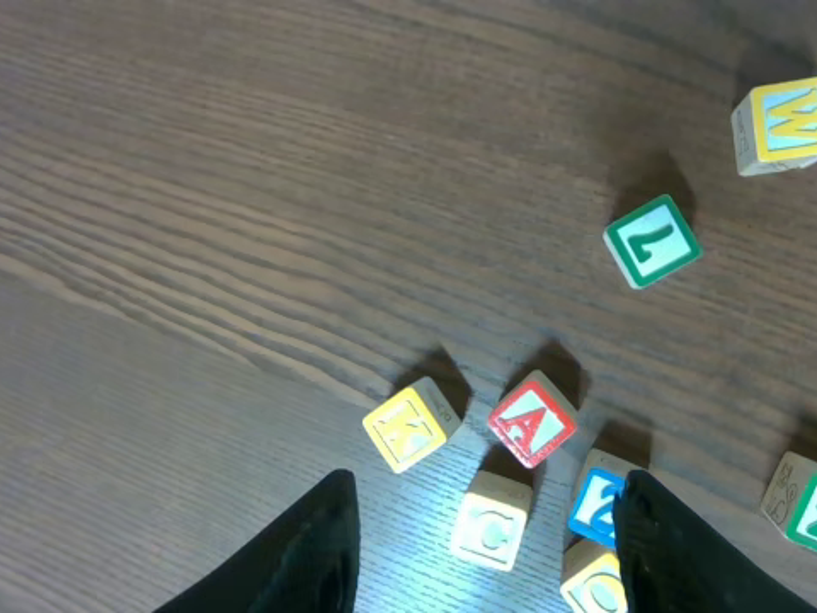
I'm curious how wide the wooden cube at (491, 520) is. Report lengths in centimeters. Don't use digits. Answer: Three centimetres
how wide would u say the yellow-faced cube at (412, 424) is
Report lengths in centimeters. Don't use digits. Answer: Four centimetres
Tell me the distance from the viewpoint to the yellow-faced cube at (412, 424). Report lengths in centimeters. Don't use digits. Answer: Twenty-five centimetres
Kindly provide the distance between the wooden cube at (491, 520) and the yellow-faced cube at (412, 424). Report lengths in centimeters. Don't use digits. Answer: Five centimetres
For this image, determine the depth of the wooden cube at (491, 520). Report lengths in centimeters. Don't use digits. Answer: Twenty-four centimetres
